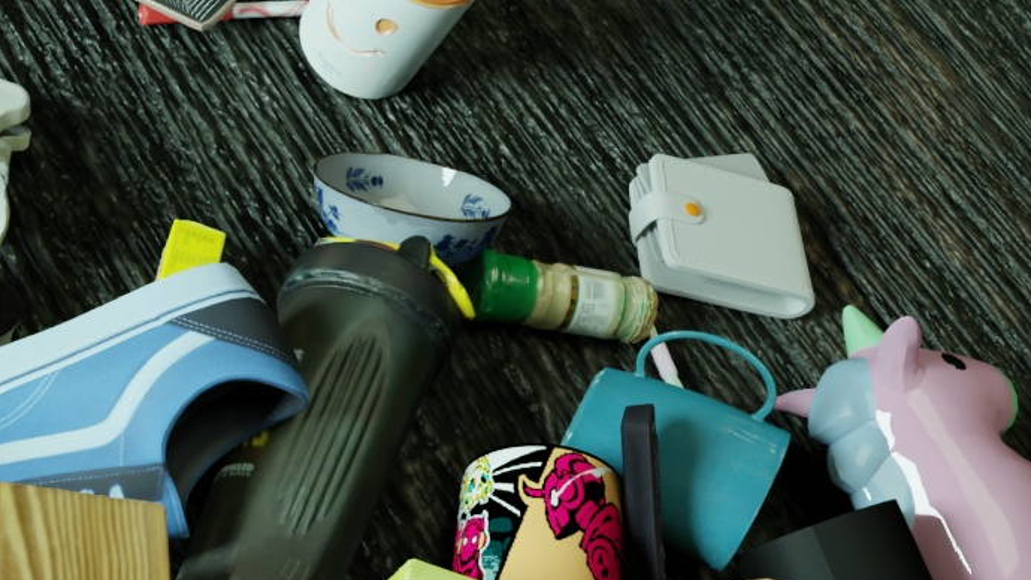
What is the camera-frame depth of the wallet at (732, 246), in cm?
86.7
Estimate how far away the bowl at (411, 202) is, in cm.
76.9
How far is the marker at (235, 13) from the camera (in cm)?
85.0
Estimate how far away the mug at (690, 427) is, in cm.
72.9
